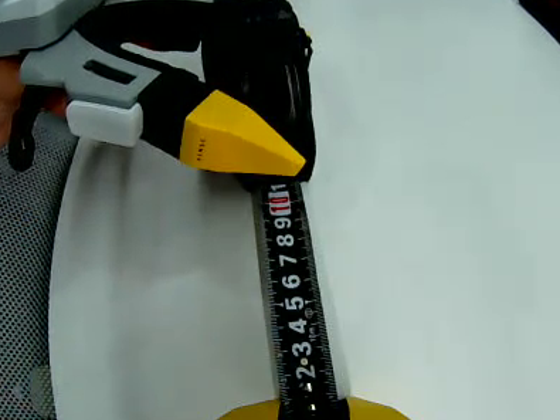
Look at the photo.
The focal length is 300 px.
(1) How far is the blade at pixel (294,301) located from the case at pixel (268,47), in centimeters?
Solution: approx. 10.3 cm
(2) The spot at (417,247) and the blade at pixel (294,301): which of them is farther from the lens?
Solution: the spot at (417,247)
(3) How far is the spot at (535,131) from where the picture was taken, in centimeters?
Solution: approx. 16.4 cm
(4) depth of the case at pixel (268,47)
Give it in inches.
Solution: approx. 4.3 in
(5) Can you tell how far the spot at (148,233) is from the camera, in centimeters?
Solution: approx. 16.4 cm
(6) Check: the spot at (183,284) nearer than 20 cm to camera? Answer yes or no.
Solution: yes
